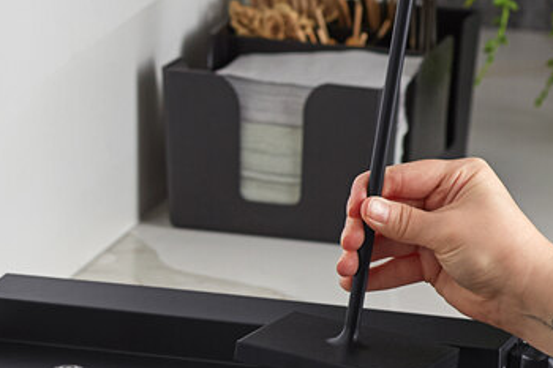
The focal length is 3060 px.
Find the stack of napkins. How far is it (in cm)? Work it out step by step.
Location: (285, 111)
Opposite edges: (240, 158), (372, 51)
Apparent span = √((372 − 240)² + (158 − 51)²) = 170 px
Real span ≈ 11.0 cm
Depth = focal length × real span ÷ apparent span = 3060 × 11.0 ÷ 170 = 198.0 cm
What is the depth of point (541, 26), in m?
2.619
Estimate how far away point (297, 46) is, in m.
2.077
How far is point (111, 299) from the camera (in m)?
1.651
